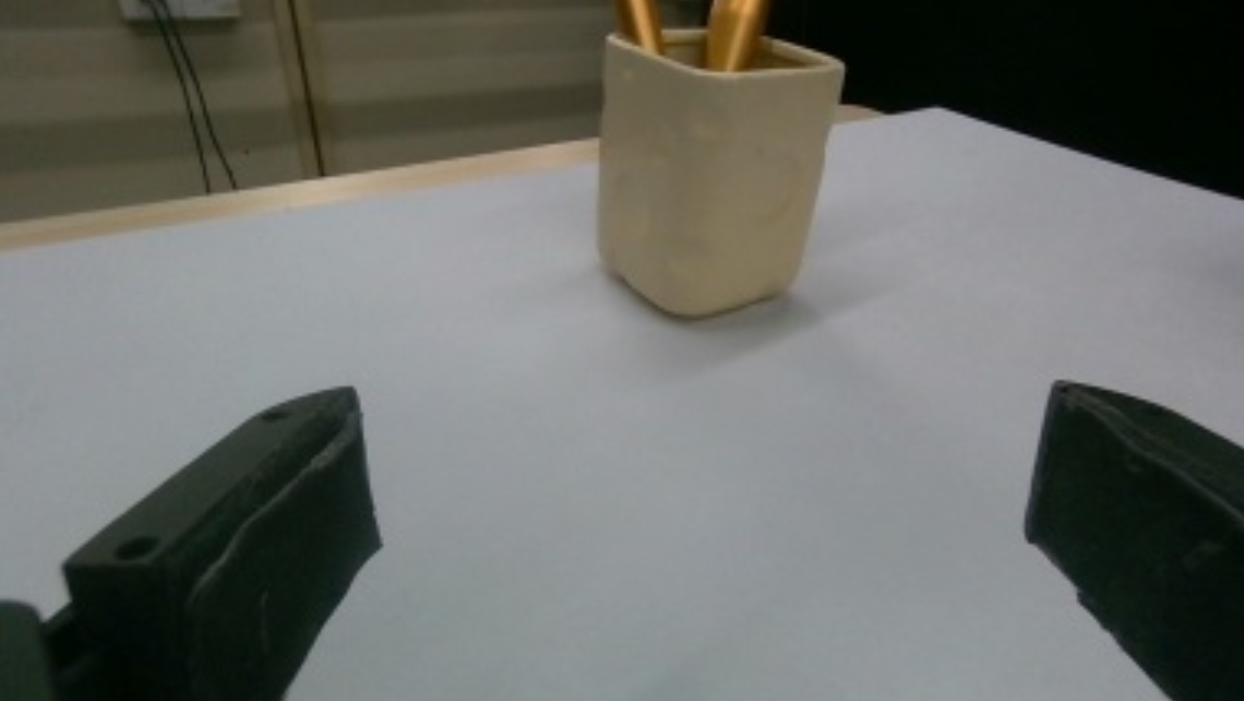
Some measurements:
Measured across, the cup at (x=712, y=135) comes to 9.5 cm.
